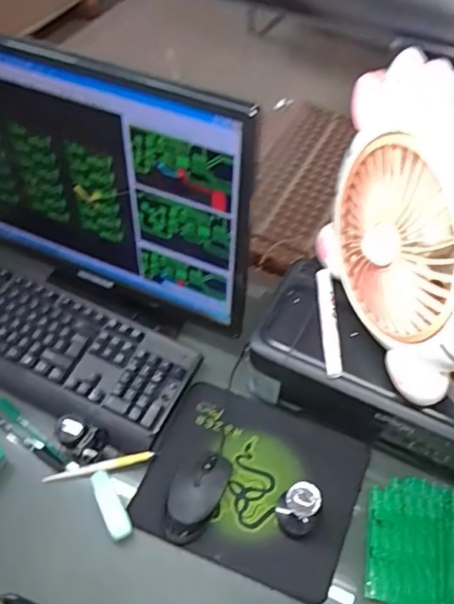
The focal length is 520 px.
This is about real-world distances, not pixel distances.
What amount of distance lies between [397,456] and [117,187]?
18.90 inches

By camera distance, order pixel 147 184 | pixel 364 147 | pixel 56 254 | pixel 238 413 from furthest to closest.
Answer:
pixel 56 254 > pixel 238 413 > pixel 147 184 > pixel 364 147

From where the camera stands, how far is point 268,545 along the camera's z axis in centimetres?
57.2

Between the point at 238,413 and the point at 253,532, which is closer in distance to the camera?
the point at 253,532

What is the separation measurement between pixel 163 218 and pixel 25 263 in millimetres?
297

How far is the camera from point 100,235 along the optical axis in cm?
68.1

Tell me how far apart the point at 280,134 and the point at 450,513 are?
136.0 cm

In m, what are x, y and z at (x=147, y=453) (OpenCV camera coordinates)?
(-0.099, 0.188, 0.625)

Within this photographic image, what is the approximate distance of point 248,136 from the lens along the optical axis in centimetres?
49.8

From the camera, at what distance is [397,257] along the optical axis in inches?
19.33

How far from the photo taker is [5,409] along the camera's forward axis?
0.682 meters

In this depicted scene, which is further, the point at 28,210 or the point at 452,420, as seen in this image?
the point at 28,210

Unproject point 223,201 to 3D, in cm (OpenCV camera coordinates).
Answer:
(-0.3, -10.3, 55.5)

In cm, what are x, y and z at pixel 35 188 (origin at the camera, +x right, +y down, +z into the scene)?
(-24.6, -14.3, 69.1)

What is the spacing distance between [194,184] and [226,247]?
79 mm

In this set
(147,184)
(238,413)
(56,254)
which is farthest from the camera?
(56,254)

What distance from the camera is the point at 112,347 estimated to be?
700 mm

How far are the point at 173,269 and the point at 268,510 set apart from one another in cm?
31.9

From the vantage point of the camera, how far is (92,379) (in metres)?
0.683

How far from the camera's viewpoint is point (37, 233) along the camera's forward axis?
0.740m

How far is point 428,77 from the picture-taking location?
0.461 meters

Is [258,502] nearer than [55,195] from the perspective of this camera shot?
Yes

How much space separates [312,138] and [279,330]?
1.294 m
